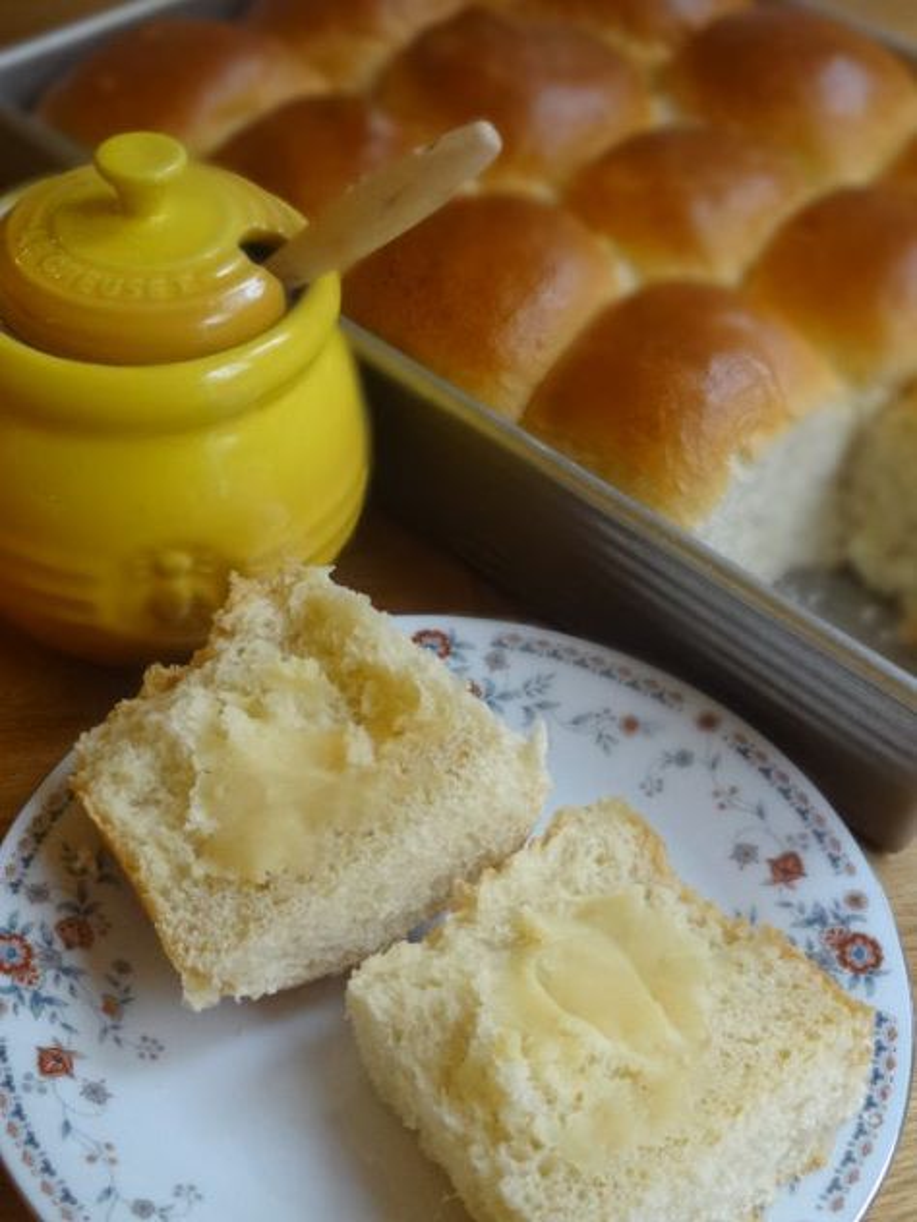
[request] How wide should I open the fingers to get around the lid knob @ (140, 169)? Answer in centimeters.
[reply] I'd put it at 1.7 cm.
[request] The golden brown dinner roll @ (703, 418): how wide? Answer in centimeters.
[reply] Somewhere near 5.2 cm.
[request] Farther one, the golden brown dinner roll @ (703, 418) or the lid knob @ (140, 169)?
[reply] The golden brown dinner roll, by depth.
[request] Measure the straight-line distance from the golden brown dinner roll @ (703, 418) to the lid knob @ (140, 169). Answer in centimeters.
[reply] roughly 14.5 cm
